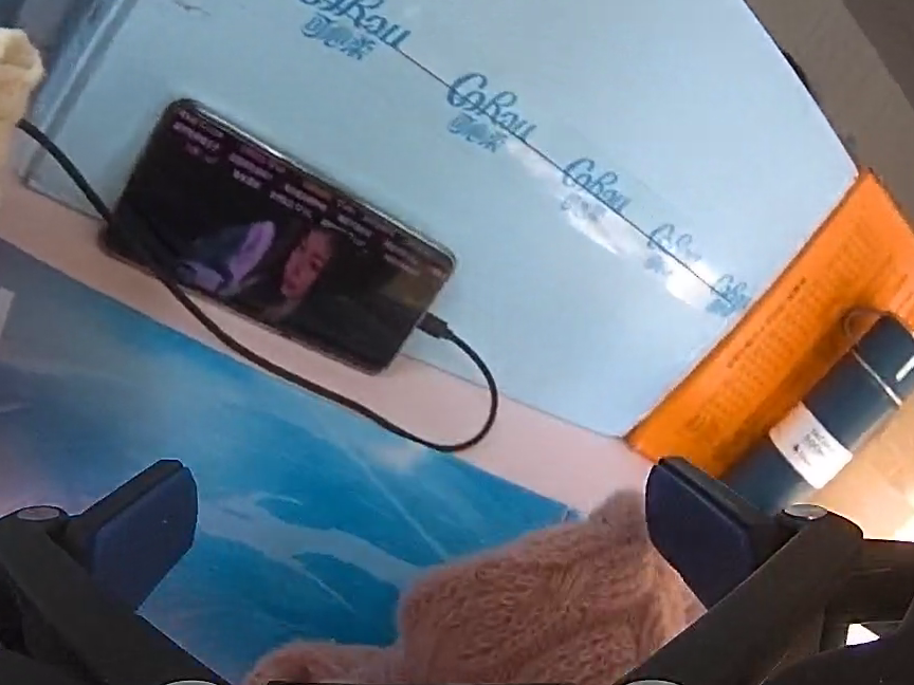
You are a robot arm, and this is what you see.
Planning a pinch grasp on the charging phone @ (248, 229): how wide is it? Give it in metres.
0.071 m
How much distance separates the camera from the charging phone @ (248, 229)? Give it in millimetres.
Its depth is about 338 mm.
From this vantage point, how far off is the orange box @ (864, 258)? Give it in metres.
Its depth is about 0.554 m.
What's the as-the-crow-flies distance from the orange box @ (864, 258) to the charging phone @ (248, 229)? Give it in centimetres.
Estimated: 47.5 cm.
